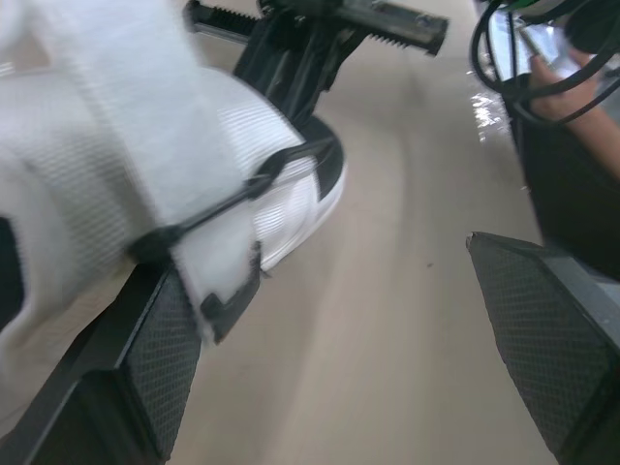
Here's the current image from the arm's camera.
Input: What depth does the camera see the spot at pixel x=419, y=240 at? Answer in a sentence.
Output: Along the camera's viewing axis, the spot at pixel x=419, y=240 is 20.4 cm out.
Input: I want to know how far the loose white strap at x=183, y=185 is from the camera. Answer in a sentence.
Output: From the lens, the loose white strap at x=183, y=185 is about 6.9 cm away.
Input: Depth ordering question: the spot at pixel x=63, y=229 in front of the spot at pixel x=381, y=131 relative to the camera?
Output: Yes
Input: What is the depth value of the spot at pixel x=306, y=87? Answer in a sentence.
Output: Looking through the camera, the spot at pixel x=306, y=87 is about 15.5 cm away.
